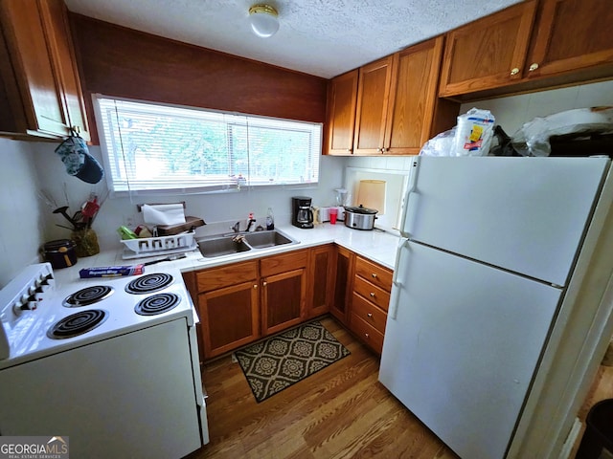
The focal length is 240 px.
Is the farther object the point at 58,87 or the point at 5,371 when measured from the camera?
the point at 58,87

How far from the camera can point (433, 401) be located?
1325mm

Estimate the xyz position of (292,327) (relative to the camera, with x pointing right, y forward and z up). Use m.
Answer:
(-0.12, 2.17, -0.88)

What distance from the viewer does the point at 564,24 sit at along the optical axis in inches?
40.5

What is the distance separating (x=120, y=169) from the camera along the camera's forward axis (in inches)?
64.9

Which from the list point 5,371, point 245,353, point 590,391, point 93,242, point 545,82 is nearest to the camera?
point 5,371

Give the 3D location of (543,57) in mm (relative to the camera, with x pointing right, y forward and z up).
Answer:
(1077, 1097, 781)

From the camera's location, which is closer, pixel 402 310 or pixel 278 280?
pixel 402 310

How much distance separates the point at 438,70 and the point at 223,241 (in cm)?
194

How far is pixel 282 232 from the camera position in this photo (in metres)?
2.21

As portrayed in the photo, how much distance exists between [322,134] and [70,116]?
6.08ft

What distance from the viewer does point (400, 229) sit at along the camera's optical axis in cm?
135

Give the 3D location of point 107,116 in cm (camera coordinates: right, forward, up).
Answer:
(-128, 155, 73)

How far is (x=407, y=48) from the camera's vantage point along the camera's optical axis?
5.32 ft

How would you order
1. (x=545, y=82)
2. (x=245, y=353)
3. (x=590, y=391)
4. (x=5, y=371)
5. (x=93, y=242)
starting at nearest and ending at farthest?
(x=5, y=371) → (x=590, y=391) → (x=545, y=82) → (x=93, y=242) → (x=245, y=353)

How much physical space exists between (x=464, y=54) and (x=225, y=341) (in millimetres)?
2384

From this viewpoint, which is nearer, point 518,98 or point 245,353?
point 518,98

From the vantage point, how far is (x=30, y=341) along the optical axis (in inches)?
32.8

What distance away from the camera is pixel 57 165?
4.88 ft

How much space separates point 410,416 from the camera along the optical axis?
1.48 meters

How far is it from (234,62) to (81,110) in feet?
3.43

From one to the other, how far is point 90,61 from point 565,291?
101 inches

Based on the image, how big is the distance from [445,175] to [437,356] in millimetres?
935
